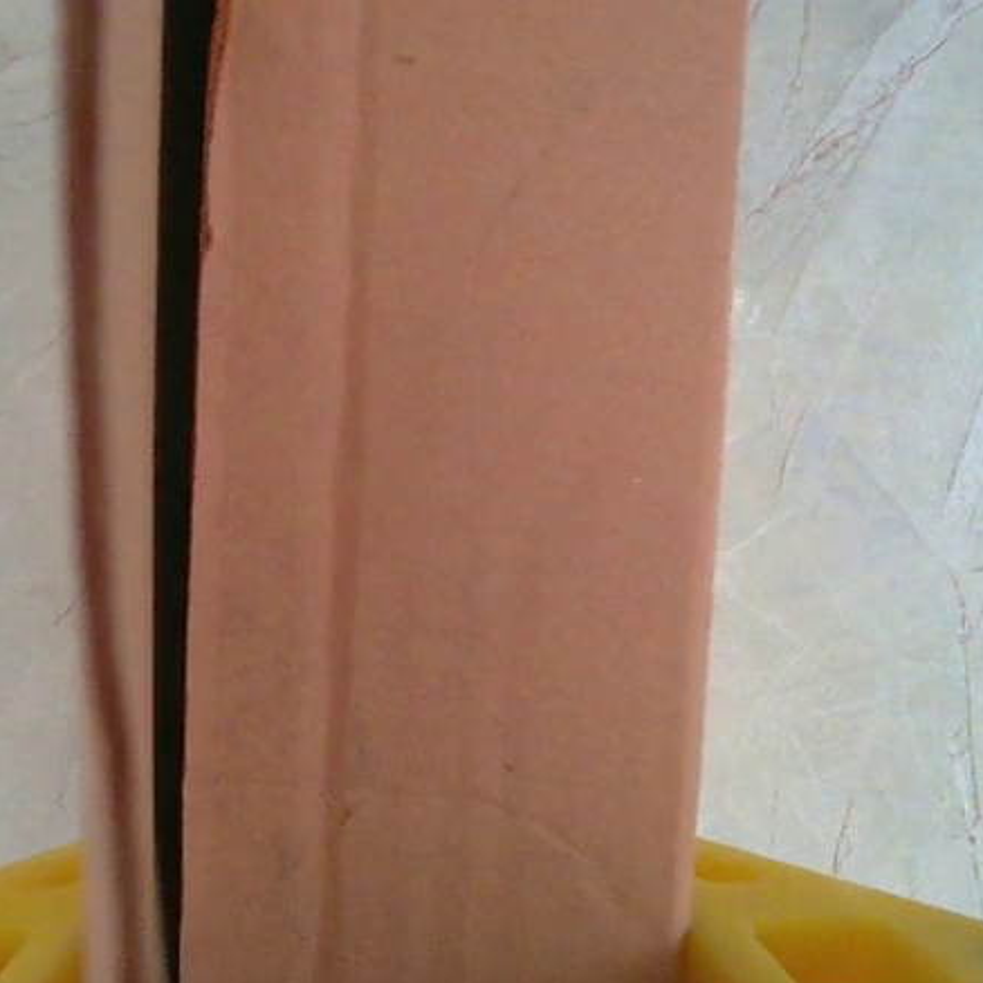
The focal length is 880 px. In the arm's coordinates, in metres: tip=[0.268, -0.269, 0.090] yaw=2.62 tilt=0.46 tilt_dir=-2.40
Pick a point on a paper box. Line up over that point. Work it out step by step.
Paper box: at (436, 539)
Where the gripper would land: (385, 875)
Error right in the picture ≈ -0.001 m
Error up in the picture ≈ 0.036 m
Picture right, in the arm's axes = (cos(yaw), sin(yaw)) = (cos(2.62), sin(2.62)) = (-0.867, 0.498)
Picture up, in the arm's axes = (-sin(yaw), cos(yaw)) = (-0.498, -0.867)
Move = error right × picture right + error up × picture up = -0.001 × (-0.867, 0.498) + 0.036 × (-0.498, -0.867) = (-0.017, -0.032) m
New position = tip + move = (0.268, -0.269) + (-0.017, -0.032) = (0.251, -0.301) m
Length of the move = √((-0.017)² + (-0.032)²) = 0.036 m
Lined up to begin with (within 0.02 m)? 0.036 ≥ 0.02, so no
